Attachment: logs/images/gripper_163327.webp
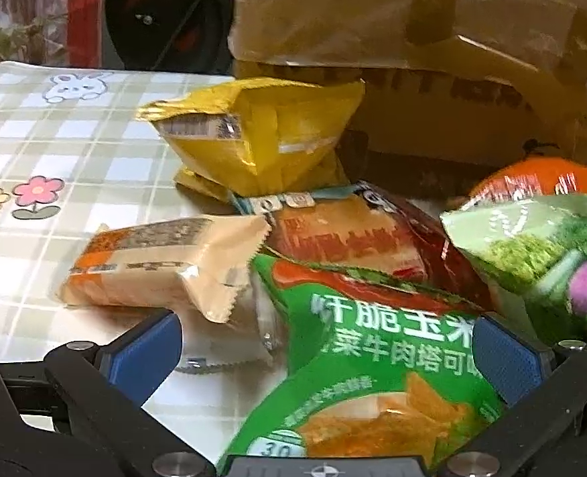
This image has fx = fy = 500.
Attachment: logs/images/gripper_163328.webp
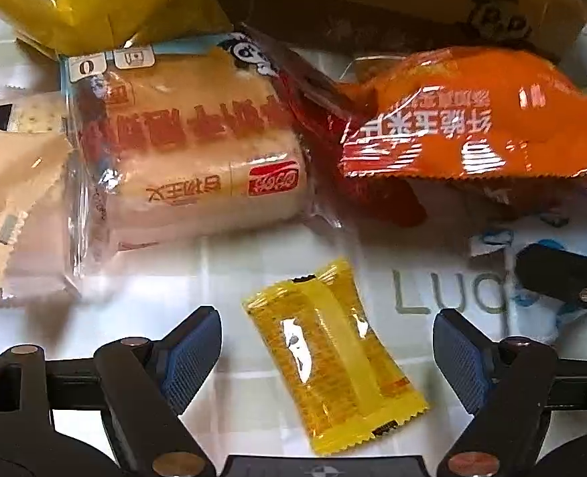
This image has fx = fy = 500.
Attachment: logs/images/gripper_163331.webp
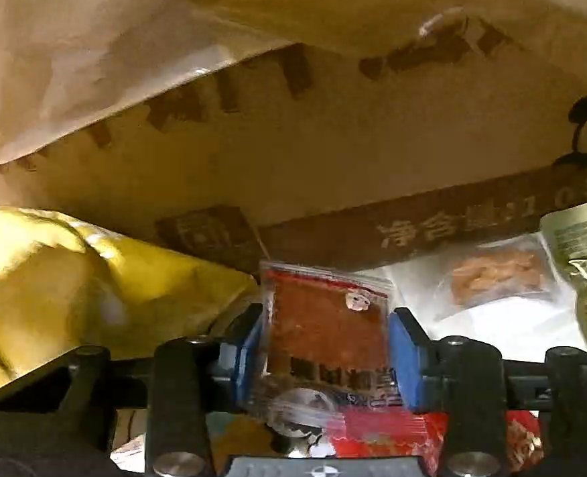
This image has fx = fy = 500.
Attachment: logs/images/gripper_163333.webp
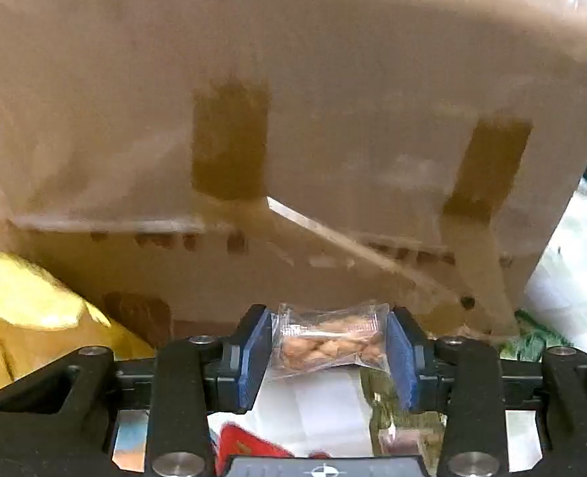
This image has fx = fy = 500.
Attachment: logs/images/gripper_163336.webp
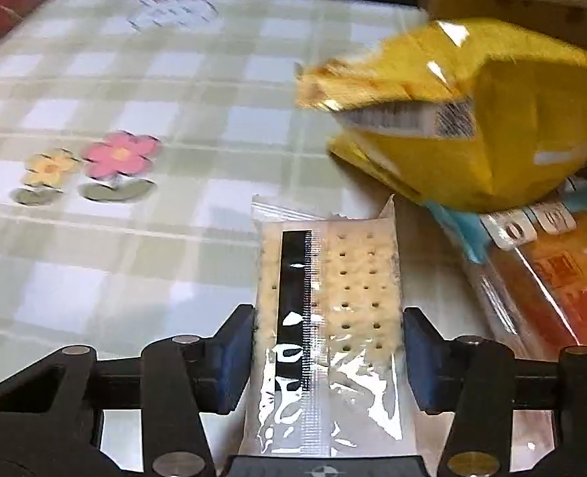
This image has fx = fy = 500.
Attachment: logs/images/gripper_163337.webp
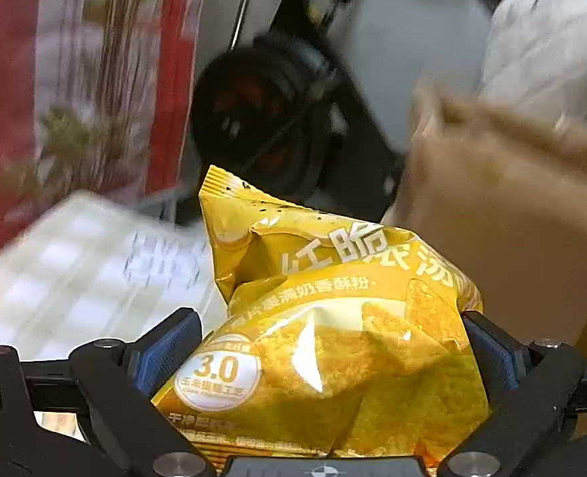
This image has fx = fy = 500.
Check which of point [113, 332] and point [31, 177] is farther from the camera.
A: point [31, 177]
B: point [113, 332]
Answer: A
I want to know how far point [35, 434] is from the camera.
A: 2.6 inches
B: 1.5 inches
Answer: A
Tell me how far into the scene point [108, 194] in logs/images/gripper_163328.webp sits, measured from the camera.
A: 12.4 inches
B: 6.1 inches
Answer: B
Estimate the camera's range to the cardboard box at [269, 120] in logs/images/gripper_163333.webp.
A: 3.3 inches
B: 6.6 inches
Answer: B
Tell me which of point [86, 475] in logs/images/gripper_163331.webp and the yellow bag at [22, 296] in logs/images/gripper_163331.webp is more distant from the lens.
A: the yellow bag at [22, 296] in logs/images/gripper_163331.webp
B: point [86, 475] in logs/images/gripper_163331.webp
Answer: A
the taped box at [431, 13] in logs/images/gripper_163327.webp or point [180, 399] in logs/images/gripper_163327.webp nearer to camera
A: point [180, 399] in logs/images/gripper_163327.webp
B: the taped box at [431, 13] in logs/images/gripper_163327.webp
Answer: A
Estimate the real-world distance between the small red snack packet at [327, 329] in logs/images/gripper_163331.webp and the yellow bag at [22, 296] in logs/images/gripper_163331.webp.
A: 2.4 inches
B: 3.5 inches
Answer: B
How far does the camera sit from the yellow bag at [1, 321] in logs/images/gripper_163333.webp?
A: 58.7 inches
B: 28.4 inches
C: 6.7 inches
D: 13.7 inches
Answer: C
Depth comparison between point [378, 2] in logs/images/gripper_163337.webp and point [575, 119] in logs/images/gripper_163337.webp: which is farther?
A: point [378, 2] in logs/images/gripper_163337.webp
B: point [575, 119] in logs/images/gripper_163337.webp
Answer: A
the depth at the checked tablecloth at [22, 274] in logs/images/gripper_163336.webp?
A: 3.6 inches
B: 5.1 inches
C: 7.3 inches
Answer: C
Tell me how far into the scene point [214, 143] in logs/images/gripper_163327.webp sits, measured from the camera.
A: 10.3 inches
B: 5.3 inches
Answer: A
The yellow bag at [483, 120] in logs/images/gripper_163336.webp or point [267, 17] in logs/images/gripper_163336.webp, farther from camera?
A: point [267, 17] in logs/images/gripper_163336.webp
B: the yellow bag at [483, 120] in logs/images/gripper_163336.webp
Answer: A
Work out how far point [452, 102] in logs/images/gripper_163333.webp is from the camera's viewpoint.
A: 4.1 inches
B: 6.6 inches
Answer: B
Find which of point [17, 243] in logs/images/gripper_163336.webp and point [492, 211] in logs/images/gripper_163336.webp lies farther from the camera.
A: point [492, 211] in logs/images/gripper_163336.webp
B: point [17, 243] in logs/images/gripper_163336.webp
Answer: B
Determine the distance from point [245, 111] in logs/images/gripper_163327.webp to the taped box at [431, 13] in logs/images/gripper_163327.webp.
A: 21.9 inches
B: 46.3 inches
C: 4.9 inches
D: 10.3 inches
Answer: C
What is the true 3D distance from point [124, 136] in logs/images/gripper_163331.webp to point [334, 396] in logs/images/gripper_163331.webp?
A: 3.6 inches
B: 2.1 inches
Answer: A
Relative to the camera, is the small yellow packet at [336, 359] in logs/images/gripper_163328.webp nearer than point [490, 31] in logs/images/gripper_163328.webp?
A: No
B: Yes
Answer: B
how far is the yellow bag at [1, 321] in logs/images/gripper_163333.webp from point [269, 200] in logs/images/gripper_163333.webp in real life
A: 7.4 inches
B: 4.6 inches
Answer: B
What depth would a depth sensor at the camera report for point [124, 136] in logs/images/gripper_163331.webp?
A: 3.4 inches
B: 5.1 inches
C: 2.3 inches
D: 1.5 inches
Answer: B
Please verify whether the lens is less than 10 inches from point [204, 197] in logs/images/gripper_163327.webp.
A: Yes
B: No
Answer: B
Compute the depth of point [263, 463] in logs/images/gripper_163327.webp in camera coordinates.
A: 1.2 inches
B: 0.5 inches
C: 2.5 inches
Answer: C
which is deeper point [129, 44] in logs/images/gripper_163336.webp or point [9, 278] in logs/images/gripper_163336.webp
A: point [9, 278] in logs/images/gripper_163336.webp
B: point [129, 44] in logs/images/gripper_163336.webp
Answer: B
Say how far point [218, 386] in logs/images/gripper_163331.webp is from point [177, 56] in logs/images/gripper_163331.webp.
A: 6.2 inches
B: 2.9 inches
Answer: B
